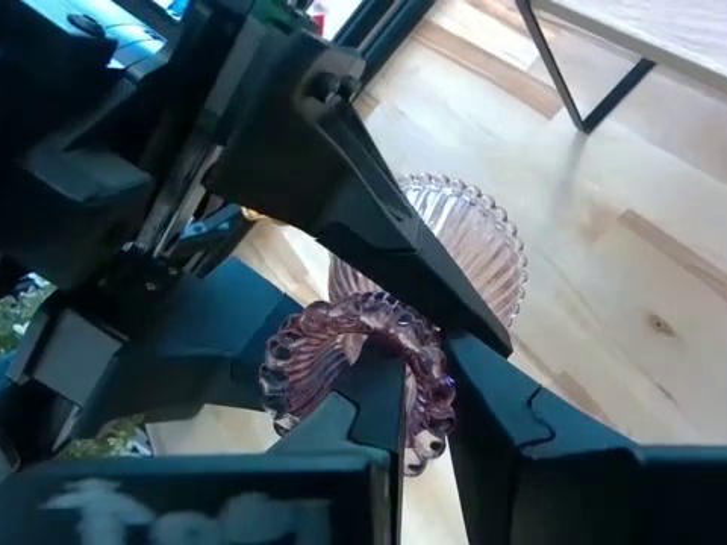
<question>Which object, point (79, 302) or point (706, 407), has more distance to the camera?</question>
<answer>point (706, 407)</answer>
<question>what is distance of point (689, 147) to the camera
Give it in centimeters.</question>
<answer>31.4 centimetres</answer>
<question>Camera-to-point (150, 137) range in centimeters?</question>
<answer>11.0 centimetres</answer>
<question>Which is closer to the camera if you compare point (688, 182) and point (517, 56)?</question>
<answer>point (688, 182)</answer>
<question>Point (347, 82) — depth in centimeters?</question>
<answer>12.4 centimetres</answer>
